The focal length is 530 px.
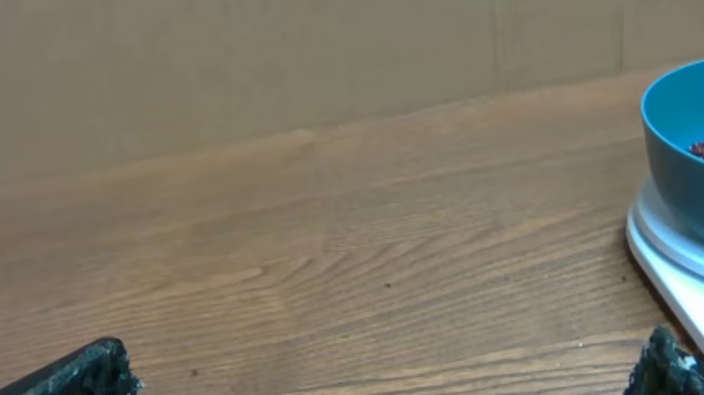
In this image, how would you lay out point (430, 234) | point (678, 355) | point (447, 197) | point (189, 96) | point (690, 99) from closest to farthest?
point (678, 355) → point (690, 99) → point (430, 234) → point (447, 197) → point (189, 96)

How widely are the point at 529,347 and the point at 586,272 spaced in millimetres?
74

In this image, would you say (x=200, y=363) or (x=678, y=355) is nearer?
(x=678, y=355)

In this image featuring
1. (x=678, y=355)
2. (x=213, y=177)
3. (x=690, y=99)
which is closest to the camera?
(x=678, y=355)

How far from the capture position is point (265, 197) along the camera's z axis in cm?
50.3

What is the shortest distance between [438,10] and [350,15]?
0.313 feet

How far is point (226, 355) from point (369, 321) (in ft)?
0.302

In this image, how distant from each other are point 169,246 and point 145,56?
0.786ft

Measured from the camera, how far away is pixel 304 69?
23.41 inches

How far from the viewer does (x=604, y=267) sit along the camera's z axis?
1.086ft

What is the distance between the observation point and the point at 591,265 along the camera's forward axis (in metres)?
0.335

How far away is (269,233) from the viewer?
45.2 cm

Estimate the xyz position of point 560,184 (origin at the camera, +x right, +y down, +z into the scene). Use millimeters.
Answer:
(170, -11, 419)

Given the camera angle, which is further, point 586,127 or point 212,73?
point 212,73

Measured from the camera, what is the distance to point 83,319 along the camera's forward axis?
1.327 feet

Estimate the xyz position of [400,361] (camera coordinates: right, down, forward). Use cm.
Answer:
(2.9, 9.5, 30.6)

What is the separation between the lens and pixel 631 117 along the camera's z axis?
1.599 ft

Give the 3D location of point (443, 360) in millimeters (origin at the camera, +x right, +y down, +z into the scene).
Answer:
(52, 92, 300)

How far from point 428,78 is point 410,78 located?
0.81 inches

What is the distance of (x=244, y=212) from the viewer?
0.491 meters

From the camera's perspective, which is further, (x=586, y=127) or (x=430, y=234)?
(x=586, y=127)

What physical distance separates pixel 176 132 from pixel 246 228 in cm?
22.7

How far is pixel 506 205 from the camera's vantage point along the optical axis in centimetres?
41.1
